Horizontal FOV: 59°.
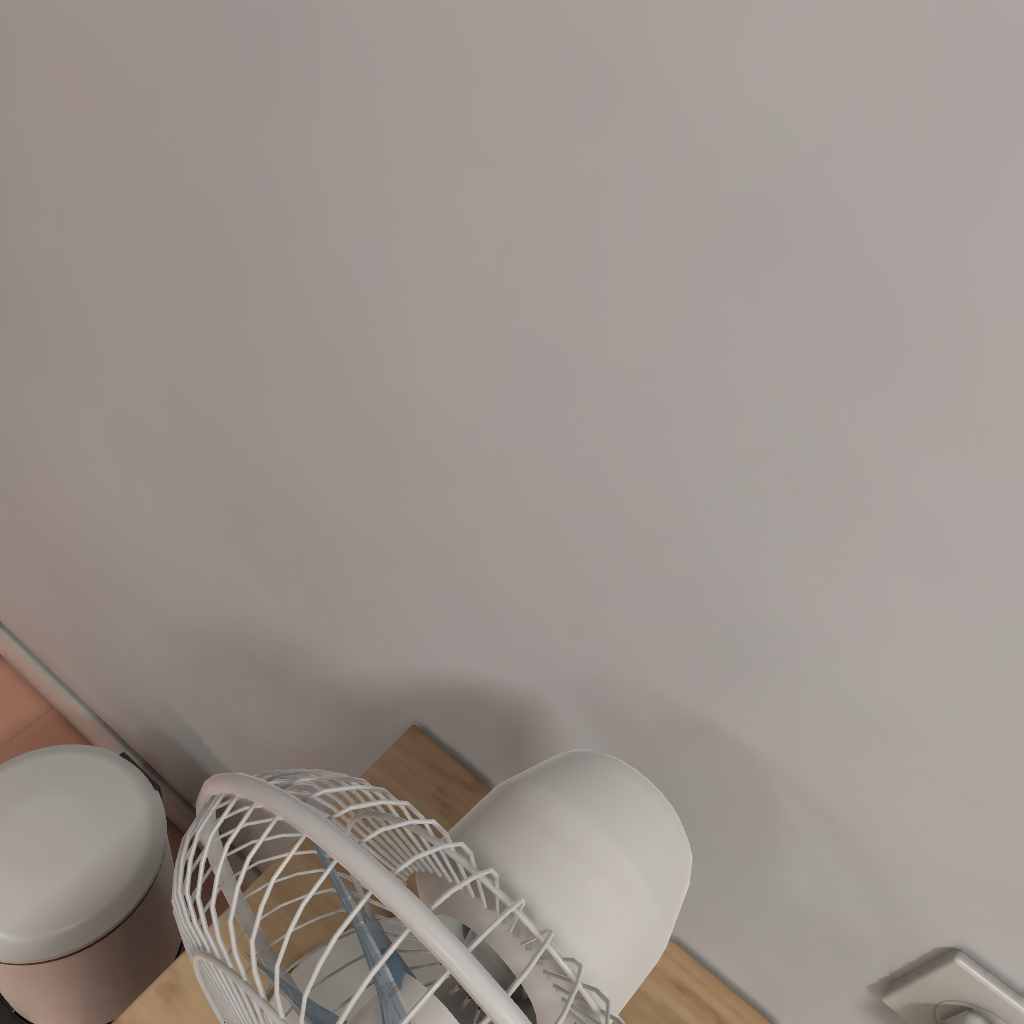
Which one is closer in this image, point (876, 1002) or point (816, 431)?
point (816, 431)

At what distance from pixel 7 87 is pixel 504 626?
49.5cm

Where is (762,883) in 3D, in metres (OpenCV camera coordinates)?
(0.157, 0.232, 0.570)

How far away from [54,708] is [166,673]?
567 millimetres

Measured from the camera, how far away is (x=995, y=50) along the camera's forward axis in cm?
27.1

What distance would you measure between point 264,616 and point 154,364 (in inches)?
9.76

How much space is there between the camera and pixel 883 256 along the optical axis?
1.058 ft

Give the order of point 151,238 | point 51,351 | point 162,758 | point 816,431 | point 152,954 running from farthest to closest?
point 162,758 > point 152,954 > point 51,351 > point 151,238 > point 816,431

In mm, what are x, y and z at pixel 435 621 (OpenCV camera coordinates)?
(-54, 77, 644)

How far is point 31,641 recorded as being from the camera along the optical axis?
1.44m

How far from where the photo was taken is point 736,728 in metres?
0.51

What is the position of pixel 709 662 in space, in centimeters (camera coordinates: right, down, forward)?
(10.7, 8.1, 49.1)

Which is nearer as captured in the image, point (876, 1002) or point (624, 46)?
point (624, 46)

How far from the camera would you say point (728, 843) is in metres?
0.57

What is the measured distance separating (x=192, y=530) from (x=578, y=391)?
49.9 centimetres

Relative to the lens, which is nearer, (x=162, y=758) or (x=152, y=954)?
(x=152, y=954)

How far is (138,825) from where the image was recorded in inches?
41.75

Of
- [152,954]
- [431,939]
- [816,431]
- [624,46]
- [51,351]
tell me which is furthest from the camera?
[152,954]

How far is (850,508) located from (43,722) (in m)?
1.48

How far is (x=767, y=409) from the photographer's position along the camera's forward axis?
385mm

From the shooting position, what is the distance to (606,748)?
0.60 meters

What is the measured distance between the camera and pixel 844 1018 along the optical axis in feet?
1.95

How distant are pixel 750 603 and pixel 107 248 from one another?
20.02 inches
